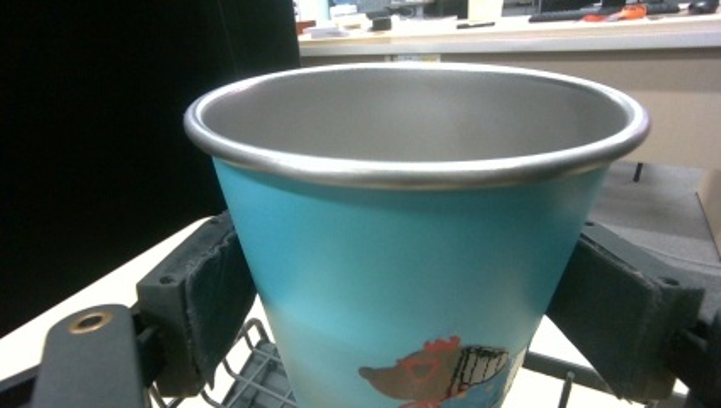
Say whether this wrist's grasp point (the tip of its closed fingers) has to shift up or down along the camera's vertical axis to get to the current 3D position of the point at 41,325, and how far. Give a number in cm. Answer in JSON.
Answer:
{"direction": "down", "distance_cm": 11.2}

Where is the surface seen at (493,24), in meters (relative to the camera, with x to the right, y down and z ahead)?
(0.504, -0.674, 1.382)

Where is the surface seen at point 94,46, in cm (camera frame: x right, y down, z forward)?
(-58.8, -34.8, 81.2)

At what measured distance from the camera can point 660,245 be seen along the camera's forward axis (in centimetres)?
136.6

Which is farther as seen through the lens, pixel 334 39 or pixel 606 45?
pixel 334 39

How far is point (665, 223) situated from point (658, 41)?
2.600 feet

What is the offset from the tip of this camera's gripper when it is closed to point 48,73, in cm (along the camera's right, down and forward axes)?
(-65.1, -27.5, 64.5)

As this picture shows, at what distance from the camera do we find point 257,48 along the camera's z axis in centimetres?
110.9

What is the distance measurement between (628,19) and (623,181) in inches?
36.10

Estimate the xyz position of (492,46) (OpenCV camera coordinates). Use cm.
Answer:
(44.7, -53.0, 124.1)

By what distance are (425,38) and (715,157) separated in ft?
3.294

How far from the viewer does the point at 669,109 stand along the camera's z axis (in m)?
1.138

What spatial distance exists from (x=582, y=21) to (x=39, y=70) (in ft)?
4.959

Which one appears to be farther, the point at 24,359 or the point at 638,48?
the point at 638,48

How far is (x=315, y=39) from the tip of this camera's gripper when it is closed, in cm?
162.3

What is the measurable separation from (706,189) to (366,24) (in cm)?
160.4

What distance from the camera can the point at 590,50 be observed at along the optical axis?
1133 millimetres

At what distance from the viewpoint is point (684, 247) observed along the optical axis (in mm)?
1345

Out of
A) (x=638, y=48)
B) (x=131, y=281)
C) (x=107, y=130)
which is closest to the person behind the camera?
(x=131, y=281)

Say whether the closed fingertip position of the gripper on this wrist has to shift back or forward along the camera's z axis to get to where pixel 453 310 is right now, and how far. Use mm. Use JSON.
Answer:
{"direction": "back", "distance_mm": 59}

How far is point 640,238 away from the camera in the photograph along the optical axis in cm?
141.1

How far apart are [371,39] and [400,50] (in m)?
0.132

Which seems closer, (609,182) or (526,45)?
(526,45)

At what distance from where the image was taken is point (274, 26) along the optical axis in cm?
112.0

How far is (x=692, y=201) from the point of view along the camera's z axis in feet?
5.213

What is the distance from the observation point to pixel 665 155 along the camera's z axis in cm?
121.6

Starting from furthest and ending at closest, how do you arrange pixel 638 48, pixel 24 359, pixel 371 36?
pixel 371 36
pixel 638 48
pixel 24 359
